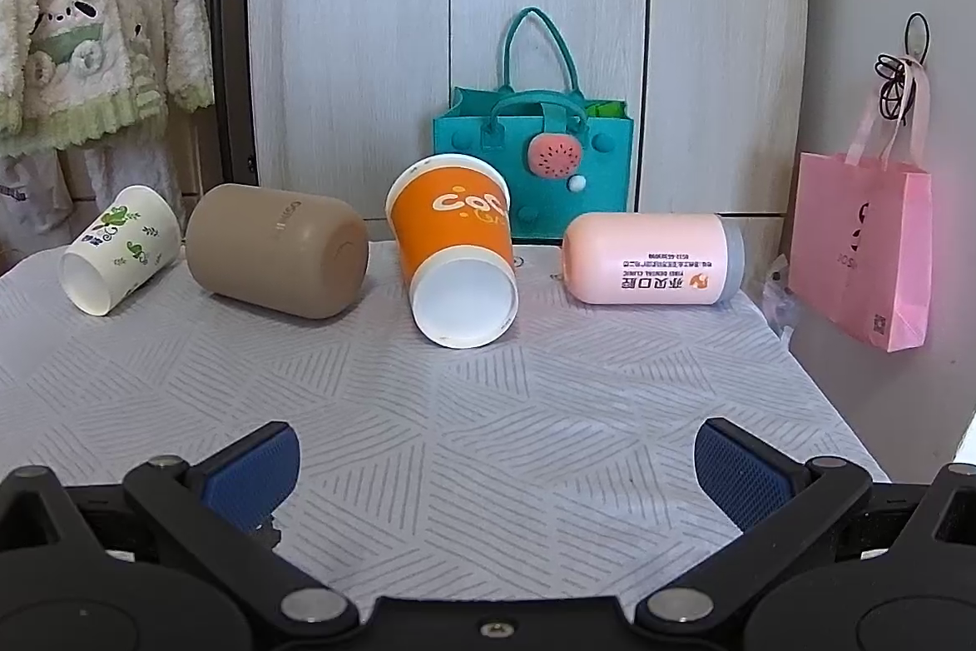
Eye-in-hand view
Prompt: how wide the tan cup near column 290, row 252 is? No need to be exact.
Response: 7 centimetres

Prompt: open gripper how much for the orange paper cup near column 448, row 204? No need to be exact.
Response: 7 centimetres

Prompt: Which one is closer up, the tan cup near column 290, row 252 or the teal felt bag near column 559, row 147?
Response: the tan cup

